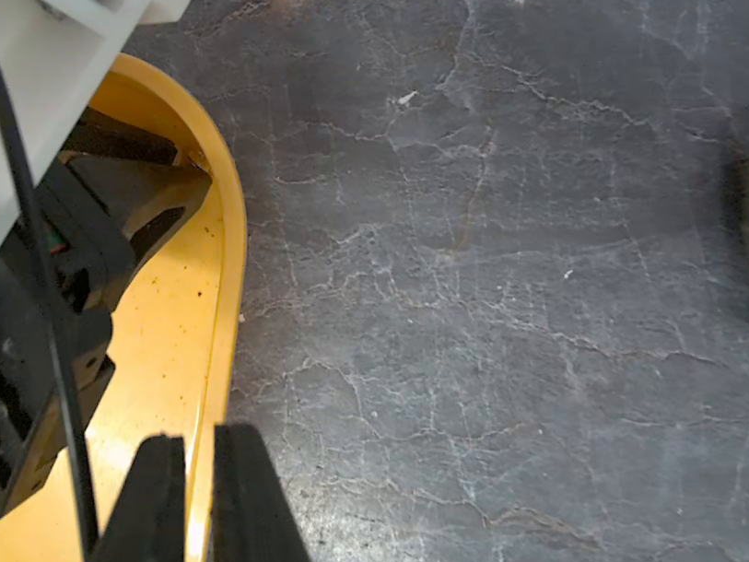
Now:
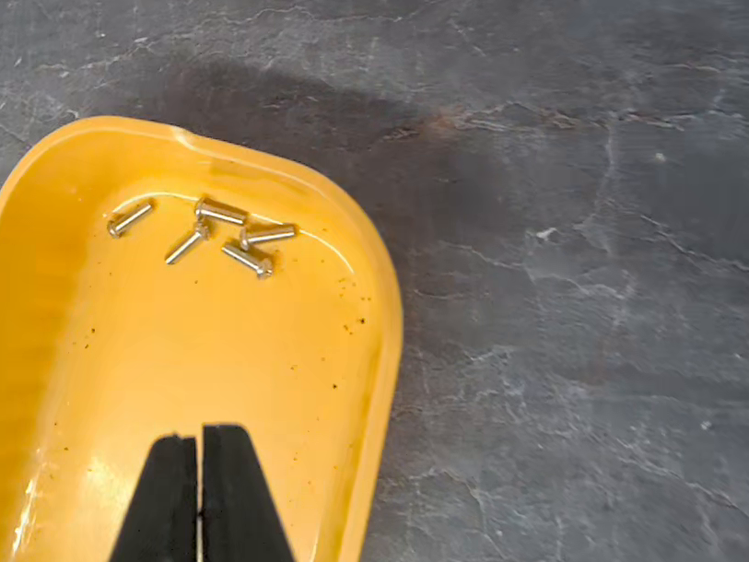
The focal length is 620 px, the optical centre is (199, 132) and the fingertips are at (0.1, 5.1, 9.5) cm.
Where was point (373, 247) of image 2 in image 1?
[213, 139]
